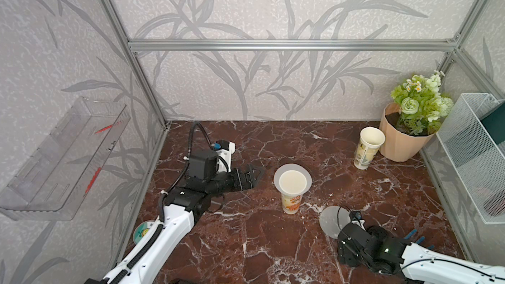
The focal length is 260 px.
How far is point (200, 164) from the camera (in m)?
0.602
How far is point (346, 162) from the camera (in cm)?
109.2
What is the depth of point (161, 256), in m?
0.481
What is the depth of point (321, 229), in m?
0.906
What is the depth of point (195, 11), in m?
0.889
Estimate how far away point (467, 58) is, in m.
0.916
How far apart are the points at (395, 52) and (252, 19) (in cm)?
55.4
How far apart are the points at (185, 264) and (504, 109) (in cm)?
104.7
